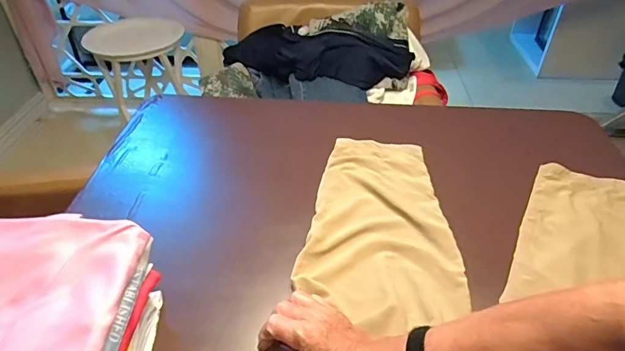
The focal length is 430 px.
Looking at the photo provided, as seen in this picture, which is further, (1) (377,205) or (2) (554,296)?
(1) (377,205)

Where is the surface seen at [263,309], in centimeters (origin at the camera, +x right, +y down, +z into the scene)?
(-6.3, 17.3, 55.1)

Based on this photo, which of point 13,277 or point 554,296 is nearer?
point 554,296

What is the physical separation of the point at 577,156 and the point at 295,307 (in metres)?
0.807

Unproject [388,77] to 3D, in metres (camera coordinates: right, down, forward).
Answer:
(0.226, -0.289, 1.270)

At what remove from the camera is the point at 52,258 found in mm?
492

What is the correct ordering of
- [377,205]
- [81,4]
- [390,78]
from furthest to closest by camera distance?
1. [81,4]
2. [390,78]
3. [377,205]

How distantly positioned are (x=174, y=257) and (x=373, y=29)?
2.986 feet

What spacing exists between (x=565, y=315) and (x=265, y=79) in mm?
1111

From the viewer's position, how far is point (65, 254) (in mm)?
495

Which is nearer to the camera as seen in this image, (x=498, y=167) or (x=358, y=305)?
(x=358, y=305)

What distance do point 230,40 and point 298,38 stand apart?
97.7 cm

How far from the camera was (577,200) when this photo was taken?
0.707 m

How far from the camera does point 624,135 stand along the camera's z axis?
228.8 cm

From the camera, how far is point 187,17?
6.912ft

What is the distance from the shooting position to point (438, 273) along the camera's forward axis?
0.597 metres

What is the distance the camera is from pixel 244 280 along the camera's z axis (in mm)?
606

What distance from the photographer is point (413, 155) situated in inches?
31.39

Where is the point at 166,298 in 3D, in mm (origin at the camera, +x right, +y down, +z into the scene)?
(-195, 164, 572)

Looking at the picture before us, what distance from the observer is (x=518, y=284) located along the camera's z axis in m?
0.576

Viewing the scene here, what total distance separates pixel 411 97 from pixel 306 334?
0.978 metres

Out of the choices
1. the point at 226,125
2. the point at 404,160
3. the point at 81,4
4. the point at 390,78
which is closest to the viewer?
the point at 404,160

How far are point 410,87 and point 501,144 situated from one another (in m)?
0.419
